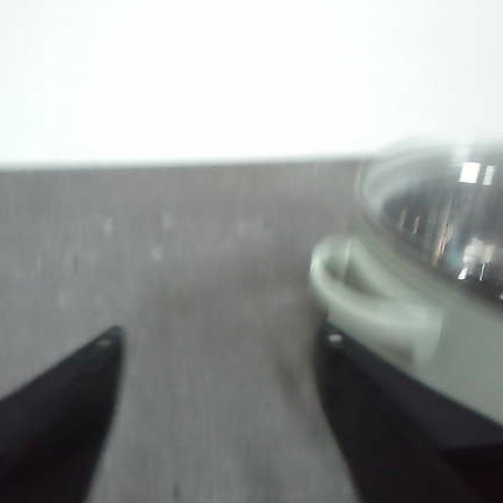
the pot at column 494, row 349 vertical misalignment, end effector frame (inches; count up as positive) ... -1.9
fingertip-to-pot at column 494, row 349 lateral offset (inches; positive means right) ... 4.3
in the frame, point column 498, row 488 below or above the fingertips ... below
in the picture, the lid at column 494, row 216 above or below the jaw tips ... above
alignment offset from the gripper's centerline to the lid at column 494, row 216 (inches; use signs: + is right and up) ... 7.8, -2.0
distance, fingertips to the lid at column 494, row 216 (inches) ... 12.8
